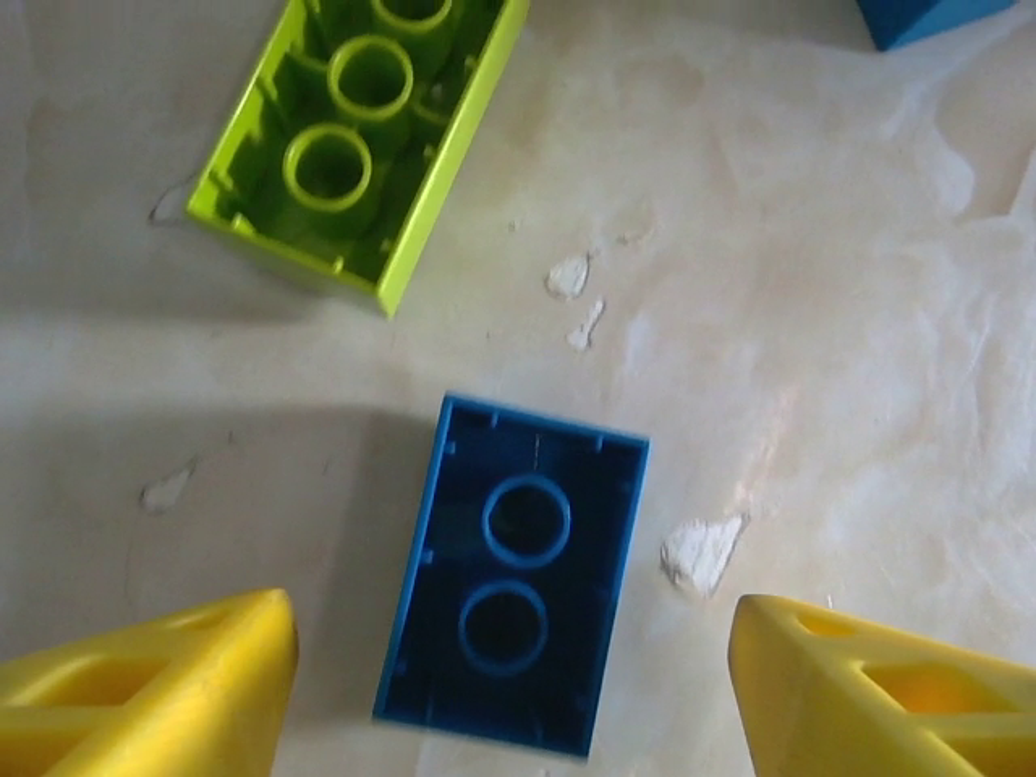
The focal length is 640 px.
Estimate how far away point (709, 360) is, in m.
0.121
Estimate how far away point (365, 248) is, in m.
0.111
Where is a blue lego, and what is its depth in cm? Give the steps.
Location: (509, 599)
Edge pixels: (480, 736), (543, 418)
Size in pixels = sqrt((543 - 480)**2 + (736 - 418)**2) = 324 px
Real size ~ 4.7 cm
Depth = focal length * real size / size in pixels = 640 * 4.7 / 324 = 9.3 cm
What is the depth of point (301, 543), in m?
0.111
